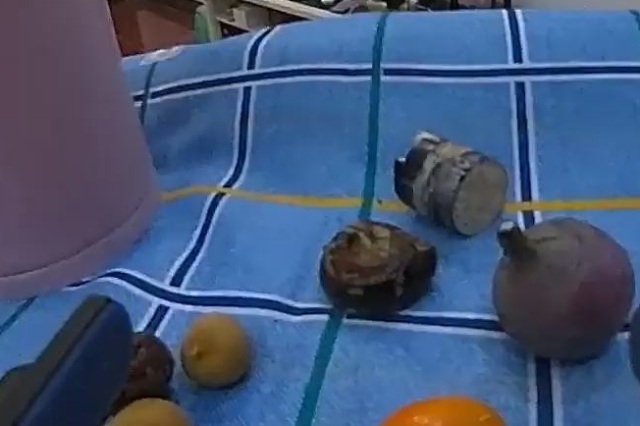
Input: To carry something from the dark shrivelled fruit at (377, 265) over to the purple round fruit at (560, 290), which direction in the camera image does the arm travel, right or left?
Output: Right.
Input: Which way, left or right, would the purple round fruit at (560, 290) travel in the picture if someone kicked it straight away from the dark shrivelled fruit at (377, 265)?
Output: Right.
